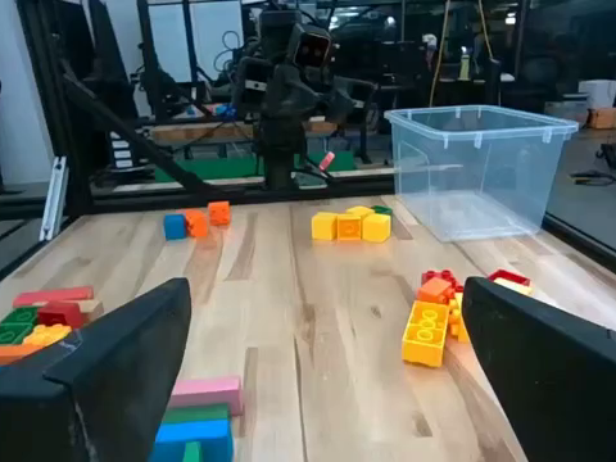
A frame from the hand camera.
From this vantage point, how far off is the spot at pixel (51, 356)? 6.3 centimeters
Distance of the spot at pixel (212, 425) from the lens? 26.6 centimeters
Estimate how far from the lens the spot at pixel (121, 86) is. 212.8 centimeters
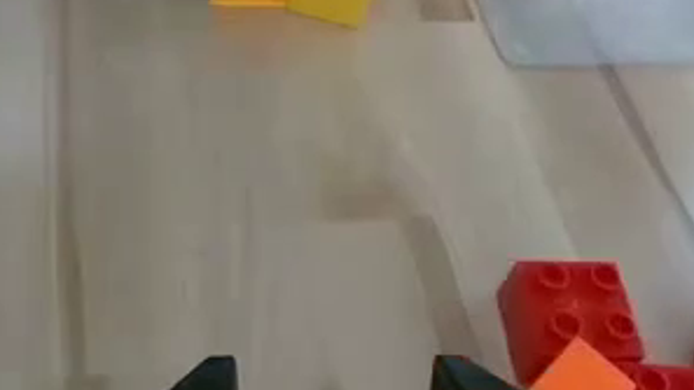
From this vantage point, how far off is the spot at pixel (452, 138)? 28.4 centimeters
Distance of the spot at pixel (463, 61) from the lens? 31.2 centimeters
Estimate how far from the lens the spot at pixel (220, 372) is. 9.4 centimeters
